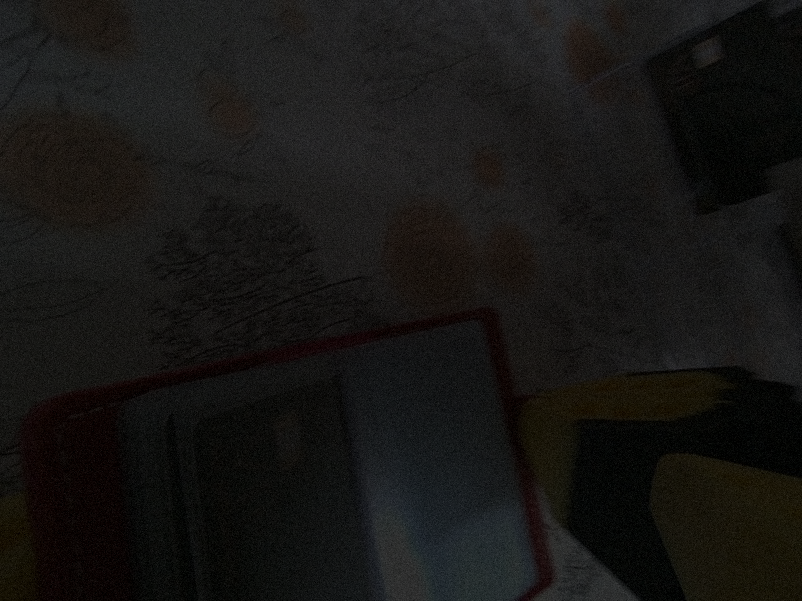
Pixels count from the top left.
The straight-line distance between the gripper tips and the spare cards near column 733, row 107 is 24.6 cm.
